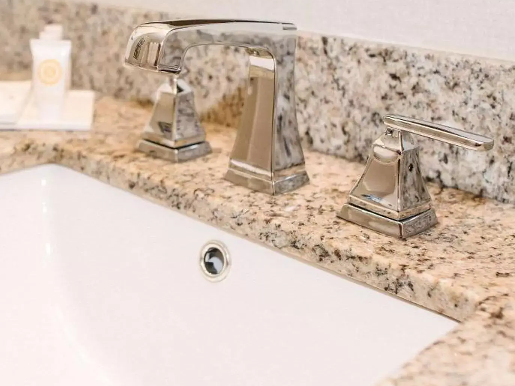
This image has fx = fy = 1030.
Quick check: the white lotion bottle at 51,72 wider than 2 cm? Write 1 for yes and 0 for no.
1
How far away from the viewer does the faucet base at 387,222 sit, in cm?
Its depth is about 75.1 cm.
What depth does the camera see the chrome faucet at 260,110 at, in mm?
Estimated at 829 mm.
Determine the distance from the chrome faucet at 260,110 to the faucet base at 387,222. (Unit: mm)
Straight line: 142 mm.
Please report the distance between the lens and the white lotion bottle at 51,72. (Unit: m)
Roughly 1.008 m.
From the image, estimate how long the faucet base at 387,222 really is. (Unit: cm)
I make the faucet base at 387,222 about 7.3 cm.
